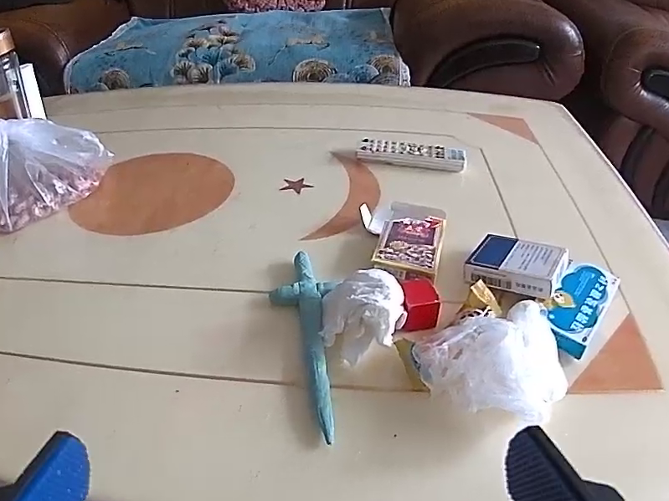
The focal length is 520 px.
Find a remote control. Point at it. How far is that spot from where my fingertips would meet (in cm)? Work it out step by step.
Where the fingertips would meet: pixel (299, 427), depth ≈ 13.1 cm
Remote control: pixel (412, 153), depth ≈ 63.0 cm
Forward = object depth − fingertip depth = 63.0 − 13.1 = 49.9 cm
Right of the fingertips ≈ 14.3 cm
Down from the fingertips ≈ -21.3 cm
Straight-line distance = √(forward² + right² + down²) = √(49.9² + 14.3² + (-21.3)²) = 56.1 cm
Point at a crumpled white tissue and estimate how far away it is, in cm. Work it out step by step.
Location: (362, 310)
Edges: (321, 335), (403, 293)
Span in pixels = √((403 − 321)² + (335 − 293)²) = 92 px
Actual span ≈ 7.2 cm
Depth = focal length × actual span / span in pixels = 520 × 7.2 / 92 = 40.7 cm
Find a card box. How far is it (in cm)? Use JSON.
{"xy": [409, 242], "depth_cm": 48.3}
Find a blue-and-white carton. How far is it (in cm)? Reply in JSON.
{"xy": [517, 261], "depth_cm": 44.2}
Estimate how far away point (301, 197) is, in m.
0.58
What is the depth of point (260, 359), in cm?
40.7
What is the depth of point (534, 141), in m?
0.71
